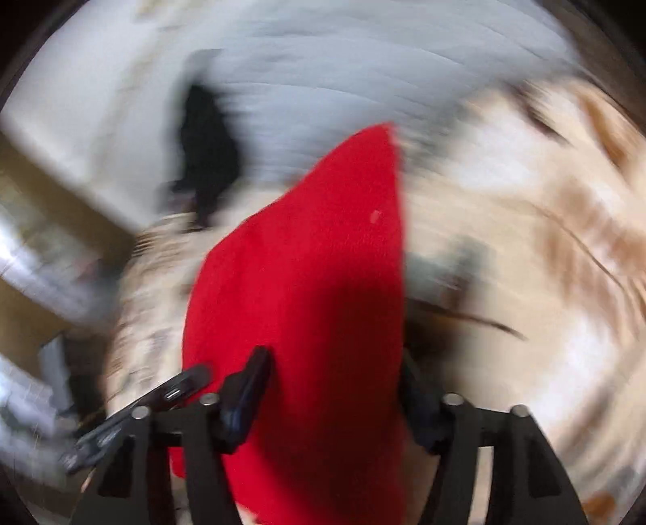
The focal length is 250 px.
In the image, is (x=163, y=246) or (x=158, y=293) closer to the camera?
(x=158, y=293)

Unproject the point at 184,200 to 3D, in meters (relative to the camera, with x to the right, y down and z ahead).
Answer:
(-0.345, -0.202, 0.502)

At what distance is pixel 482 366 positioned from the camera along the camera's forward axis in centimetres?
12.8

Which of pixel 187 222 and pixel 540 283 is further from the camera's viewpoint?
pixel 187 222

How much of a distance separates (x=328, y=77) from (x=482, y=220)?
25.0 cm

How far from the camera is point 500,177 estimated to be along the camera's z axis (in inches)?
6.79

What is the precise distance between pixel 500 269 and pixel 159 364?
487mm

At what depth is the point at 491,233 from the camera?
0.164m

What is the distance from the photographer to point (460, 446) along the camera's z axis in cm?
5.2

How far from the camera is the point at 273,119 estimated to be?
27.6cm

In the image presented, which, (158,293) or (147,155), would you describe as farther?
(147,155)

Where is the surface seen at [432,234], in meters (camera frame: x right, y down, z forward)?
(0.090, -0.043, 0.196)

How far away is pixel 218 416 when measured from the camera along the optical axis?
2.81 inches

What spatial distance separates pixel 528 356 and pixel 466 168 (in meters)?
0.183

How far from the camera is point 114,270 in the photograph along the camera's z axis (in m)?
0.970

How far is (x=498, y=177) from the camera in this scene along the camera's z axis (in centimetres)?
17.3

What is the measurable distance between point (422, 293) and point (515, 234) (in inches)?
3.62
